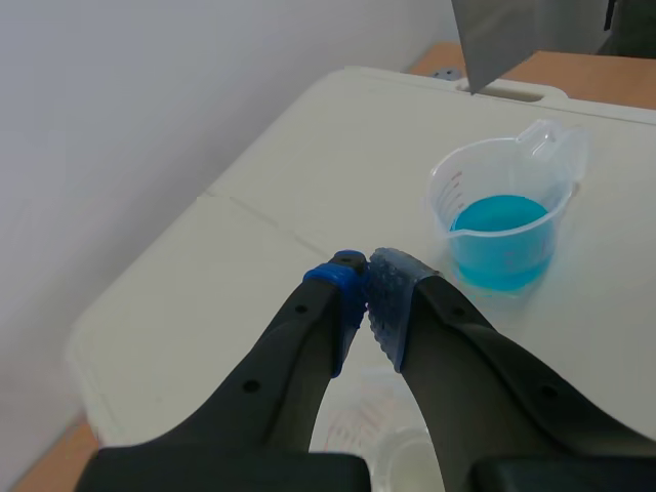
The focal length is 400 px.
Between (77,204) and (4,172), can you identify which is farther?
(77,204)

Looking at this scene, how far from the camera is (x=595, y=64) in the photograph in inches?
27.15

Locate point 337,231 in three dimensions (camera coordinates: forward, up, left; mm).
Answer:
(415, 24, -6)

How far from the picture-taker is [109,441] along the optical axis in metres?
0.372

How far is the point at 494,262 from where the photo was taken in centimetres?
27.9

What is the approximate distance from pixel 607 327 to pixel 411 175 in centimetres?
22.4

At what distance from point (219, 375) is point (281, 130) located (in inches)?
13.53

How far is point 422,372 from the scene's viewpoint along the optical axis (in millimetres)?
95

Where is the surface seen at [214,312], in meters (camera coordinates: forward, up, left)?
(0.418, -0.060, 0.121)

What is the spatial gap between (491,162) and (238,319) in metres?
0.270

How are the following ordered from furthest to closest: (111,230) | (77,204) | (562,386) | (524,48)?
1. (111,230)
2. (77,204)
3. (524,48)
4. (562,386)

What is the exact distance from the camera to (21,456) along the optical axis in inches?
25.89

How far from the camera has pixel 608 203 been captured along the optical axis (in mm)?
317

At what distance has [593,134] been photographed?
358 mm

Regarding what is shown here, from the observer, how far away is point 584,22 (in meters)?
1.348

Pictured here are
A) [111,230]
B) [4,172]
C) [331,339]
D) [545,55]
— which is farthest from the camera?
[545,55]

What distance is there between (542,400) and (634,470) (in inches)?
0.70

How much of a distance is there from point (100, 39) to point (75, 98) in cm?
8.4

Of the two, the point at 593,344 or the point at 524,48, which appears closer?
the point at 524,48

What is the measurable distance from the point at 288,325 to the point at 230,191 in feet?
1.538

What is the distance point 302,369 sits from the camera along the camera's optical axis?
77 millimetres

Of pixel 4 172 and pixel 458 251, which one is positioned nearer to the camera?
pixel 458 251

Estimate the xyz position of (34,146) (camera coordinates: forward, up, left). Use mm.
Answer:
(511, 139, 381)
